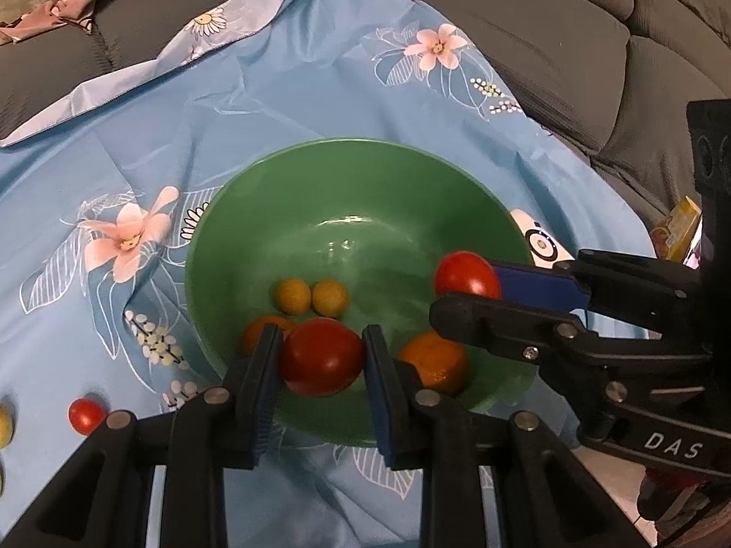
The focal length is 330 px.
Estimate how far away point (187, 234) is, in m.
0.27
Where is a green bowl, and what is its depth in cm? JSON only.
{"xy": [366, 213], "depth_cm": 27.1}
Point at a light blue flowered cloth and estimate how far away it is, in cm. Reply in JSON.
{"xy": [237, 87], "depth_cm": 41.2}
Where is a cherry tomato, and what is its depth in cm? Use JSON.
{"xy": [87, 413], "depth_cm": 15.9}
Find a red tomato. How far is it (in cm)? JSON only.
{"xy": [323, 355], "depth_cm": 10.3}
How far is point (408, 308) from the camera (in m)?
0.24
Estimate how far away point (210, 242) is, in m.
0.19
